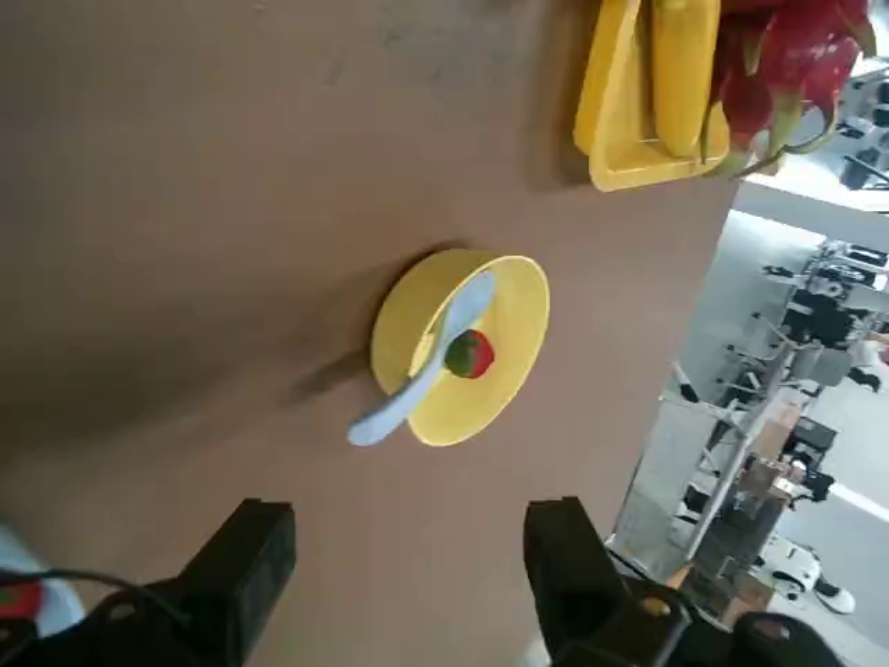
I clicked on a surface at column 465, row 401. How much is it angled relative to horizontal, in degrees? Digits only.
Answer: 70
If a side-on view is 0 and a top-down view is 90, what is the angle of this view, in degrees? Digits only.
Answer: 35
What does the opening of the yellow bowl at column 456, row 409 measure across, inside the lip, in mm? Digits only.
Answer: 112
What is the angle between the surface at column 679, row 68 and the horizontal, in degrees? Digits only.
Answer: 75
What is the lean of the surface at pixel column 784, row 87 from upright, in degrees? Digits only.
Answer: 16
